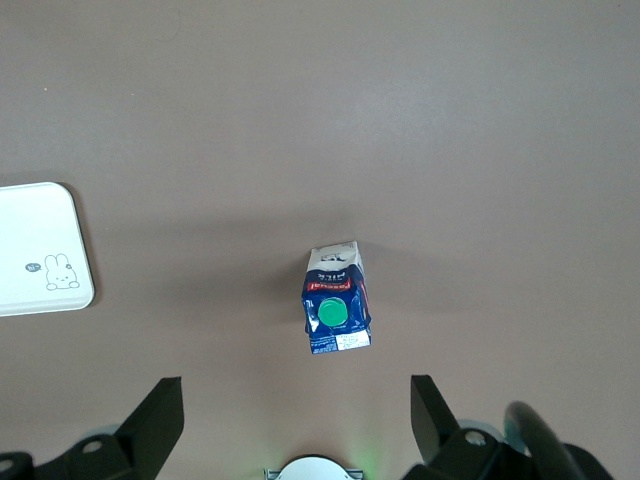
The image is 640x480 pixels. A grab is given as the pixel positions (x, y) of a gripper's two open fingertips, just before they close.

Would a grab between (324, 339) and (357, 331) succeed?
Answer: No

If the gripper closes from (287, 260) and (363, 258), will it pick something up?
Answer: No

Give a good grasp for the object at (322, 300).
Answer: [[298, 316], [372, 304]]

